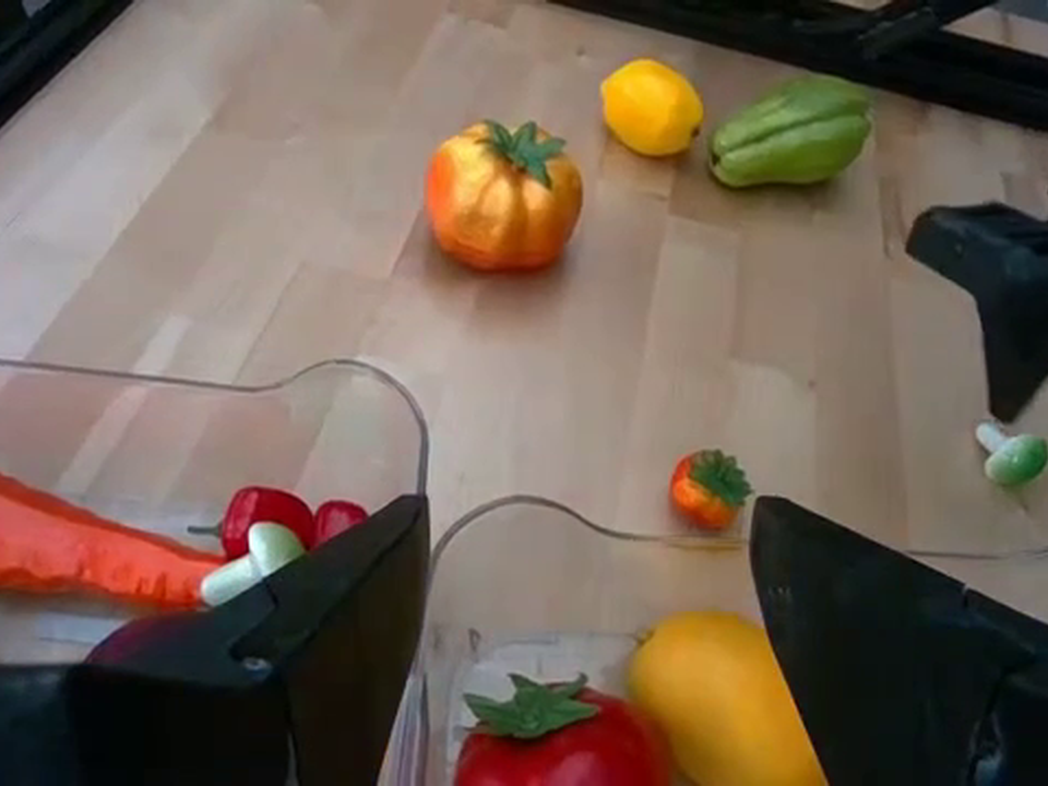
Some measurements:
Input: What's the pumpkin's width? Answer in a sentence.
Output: That'd be about 3.1 inches.
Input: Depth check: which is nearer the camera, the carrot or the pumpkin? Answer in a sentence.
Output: Pretty sure it's the carrot.
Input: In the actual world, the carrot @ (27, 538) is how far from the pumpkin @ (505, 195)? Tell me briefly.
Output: approx 9.5 inches
